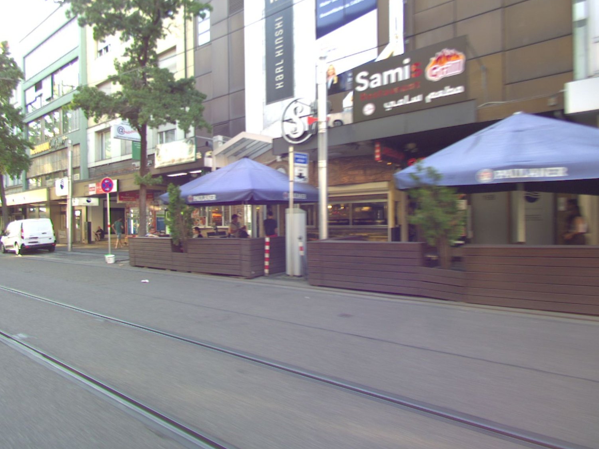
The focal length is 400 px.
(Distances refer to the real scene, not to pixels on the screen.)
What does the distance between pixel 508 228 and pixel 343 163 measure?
17.2ft

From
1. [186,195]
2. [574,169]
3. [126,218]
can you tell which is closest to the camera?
[574,169]

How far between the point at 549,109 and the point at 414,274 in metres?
4.77

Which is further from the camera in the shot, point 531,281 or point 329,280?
point 329,280

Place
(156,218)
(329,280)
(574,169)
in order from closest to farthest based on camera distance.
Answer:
1. (574,169)
2. (329,280)
3. (156,218)

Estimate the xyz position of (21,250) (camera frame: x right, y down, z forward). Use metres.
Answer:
(-14.59, 1.36, 19.91)

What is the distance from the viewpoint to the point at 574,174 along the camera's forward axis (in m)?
6.32

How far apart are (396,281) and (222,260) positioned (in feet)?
15.9

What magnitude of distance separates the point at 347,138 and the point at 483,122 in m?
3.39

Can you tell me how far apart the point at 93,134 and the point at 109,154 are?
78.9 inches

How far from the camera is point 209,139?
52.0 feet

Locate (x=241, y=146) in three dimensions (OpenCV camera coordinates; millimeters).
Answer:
(-2262, -2955, 15333)

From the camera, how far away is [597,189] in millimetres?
9339

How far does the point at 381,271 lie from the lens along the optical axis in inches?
313

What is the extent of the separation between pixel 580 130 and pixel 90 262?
1558 centimetres

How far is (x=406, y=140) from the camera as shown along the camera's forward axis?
1163cm

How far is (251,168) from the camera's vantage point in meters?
12.0

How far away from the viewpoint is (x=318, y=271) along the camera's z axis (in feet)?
35.5

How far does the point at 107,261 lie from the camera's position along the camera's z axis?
47.4 feet

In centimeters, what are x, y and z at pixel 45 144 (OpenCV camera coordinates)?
(-1967, -600, 2944)

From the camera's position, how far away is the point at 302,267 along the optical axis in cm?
1002

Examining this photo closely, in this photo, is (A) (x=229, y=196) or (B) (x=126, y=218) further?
(B) (x=126, y=218)

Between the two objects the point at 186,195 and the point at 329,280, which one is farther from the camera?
the point at 186,195
